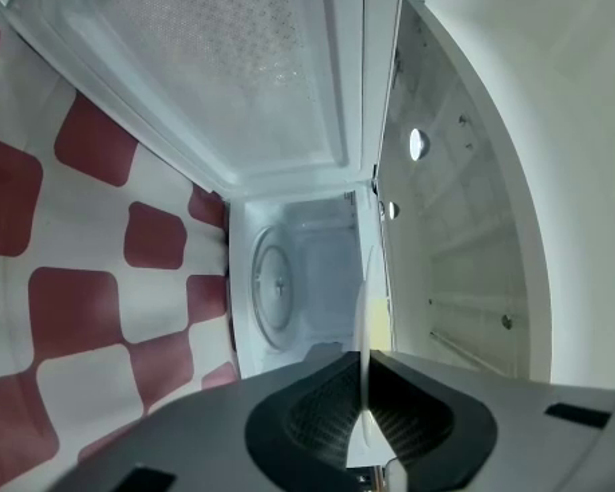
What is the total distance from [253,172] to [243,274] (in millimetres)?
150

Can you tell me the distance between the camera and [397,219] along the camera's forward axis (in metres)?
4.965

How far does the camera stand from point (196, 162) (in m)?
0.233

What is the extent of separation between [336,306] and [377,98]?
1.540 feet

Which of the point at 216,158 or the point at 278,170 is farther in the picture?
the point at 278,170

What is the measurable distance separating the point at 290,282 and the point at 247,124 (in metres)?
0.358

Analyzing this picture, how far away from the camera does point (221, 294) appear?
0.318 meters

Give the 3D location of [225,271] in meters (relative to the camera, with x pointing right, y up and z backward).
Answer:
(-0.135, -0.041, -0.335)

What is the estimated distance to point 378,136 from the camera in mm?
188

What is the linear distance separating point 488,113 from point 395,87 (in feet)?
13.753

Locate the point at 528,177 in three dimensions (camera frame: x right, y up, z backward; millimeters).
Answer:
(1376, 472, -777)

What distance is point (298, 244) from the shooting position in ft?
1.845

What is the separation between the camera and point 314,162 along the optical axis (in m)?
0.249

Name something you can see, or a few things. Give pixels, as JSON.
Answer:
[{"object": "plate", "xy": [365, 318]}]

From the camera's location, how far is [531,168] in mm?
780

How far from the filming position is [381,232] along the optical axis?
0.275 meters

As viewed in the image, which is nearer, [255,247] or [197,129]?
[197,129]
